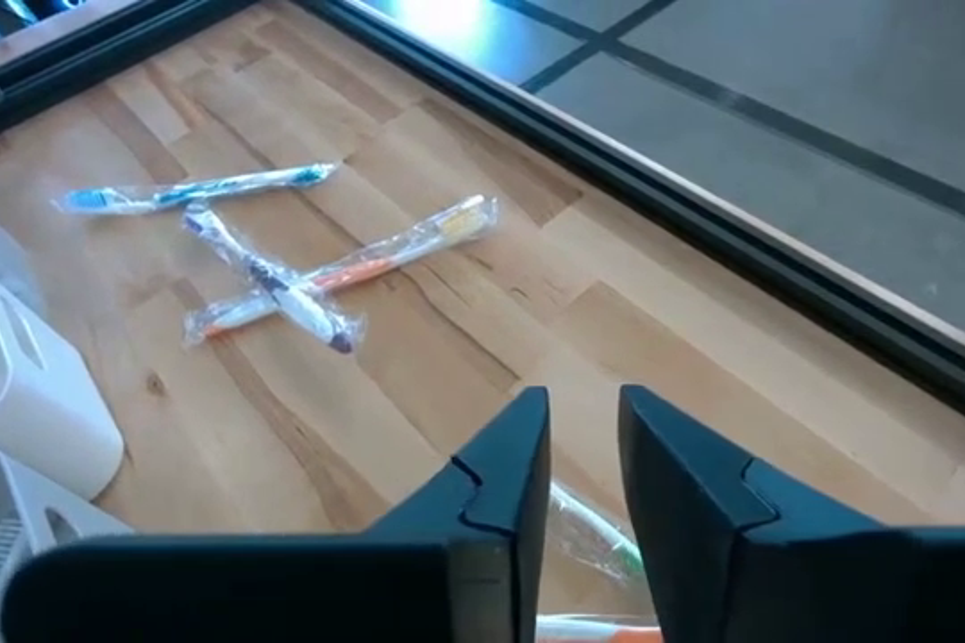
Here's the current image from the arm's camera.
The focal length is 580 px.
Question: The white bin seen at (40, 417), relative to the gripper: left side or right side?
Answer: Left.

Question: Still short of the white bin seen at (40, 417) after the jaws advance 17 cm straight ahead?
Answer: No.

Question: Tell me whether the white bin seen at (40, 417) is above or below the gripper axis in the wrist view, and how far. Round it.
Answer: Down: 8 cm.

